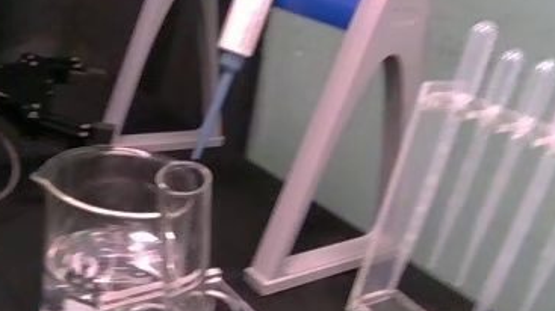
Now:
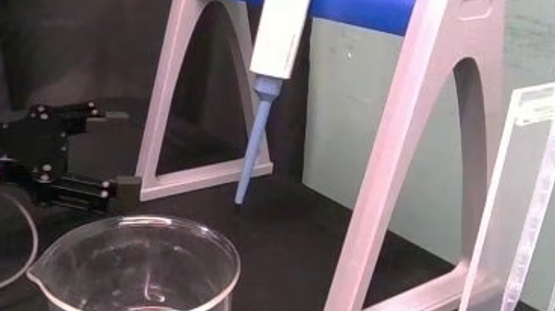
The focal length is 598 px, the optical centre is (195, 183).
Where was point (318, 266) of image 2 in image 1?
[255, 223]
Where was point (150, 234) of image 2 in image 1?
[130, 162]
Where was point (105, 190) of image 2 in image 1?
[84, 131]
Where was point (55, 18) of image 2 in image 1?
out of view
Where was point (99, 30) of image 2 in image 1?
[72, 0]
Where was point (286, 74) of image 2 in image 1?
[248, 53]
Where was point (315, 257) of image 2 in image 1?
[253, 216]
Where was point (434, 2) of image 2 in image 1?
[373, 6]
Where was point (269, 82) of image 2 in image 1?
[233, 58]
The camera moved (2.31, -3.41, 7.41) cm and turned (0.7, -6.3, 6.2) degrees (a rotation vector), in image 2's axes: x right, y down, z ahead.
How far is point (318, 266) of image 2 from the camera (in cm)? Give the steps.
Same point in image 1: (255, 223)
Lens distortion: small
Without the rotation = (255, 223) rotated by (-0.7, 6.3, -6.2) degrees = (327, 221)
Disparity in y = 221 - 266 = -45 px
Pixels from centre = 221 - 183 = 38 px
Depth = (focal length · move down - pixels from centre · move ahead) / disparity = (598 · (-3.41) - 38 · 7.41) / (-45) = (-2039.18 - 281.58) / (-45) = -2320.76 / (-45) = 51.6 cm
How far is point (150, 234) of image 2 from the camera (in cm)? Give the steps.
Same point in image 1: (130, 162)
Lens distortion: small
Without the rotation = (130, 162) rotated by (-0.7, 6.3, -6.2) degrees = (194, 173)
Disparity in y = 173 - 234 = -61 px
Pixels from centre = 173 - 183 = -10 px
Depth = (focal length · move down - pixels from centre · move ahead) / disparity = (598 · (-3.41) - (-10) · 7.41) / (-61) = (-2039.18 - (-74.1)) / (-61) = -1965.08 / (-61) = 32.2 cm
